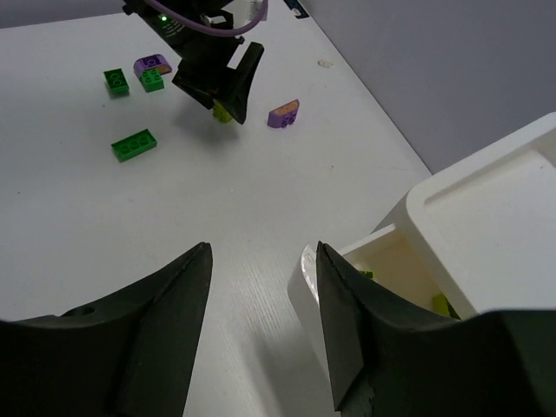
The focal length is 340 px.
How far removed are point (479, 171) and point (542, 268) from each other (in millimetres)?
89

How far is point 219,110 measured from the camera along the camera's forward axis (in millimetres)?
584

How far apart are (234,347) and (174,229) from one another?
18.7 centimetres

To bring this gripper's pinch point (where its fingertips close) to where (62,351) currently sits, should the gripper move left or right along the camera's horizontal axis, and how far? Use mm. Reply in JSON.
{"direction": "left", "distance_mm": 24}

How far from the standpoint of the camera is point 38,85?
58.9 centimetres

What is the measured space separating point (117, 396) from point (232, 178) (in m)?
0.493

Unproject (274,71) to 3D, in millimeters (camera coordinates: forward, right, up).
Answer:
(683, -8, 286)

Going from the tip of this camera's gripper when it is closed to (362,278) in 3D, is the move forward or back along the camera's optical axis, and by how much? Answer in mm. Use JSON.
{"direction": "back", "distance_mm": 46}

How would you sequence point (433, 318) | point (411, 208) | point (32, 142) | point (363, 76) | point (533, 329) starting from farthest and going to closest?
1. point (363, 76)
2. point (32, 142)
3. point (411, 208)
4. point (433, 318)
5. point (533, 329)

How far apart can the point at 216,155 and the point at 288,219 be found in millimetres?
163

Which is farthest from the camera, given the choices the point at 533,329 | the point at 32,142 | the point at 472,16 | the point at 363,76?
the point at 363,76

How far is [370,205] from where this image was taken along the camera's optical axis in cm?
56.2

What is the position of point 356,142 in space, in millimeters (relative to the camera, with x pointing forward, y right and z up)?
(623, 144, 131)

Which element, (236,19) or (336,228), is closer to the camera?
(236,19)

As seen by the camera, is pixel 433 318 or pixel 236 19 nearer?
pixel 433 318

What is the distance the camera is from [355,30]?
0.674 meters

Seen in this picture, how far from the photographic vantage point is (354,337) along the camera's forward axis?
0.081 metres

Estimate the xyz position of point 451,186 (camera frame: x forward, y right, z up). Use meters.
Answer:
(0.278, 0.142, 0.022)

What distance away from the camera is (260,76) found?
2.205ft

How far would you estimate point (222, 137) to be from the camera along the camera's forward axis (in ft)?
1.925

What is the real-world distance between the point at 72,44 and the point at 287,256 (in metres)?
0.582

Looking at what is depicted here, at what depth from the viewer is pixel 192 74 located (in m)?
0.479

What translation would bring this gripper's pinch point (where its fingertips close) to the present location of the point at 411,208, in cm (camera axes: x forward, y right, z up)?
(11.5, 11.0, 2.1)

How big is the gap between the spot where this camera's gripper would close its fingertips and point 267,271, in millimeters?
341

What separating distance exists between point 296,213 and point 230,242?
114mm

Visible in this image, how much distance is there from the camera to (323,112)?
2.123ft

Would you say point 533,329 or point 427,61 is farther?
point 427,61
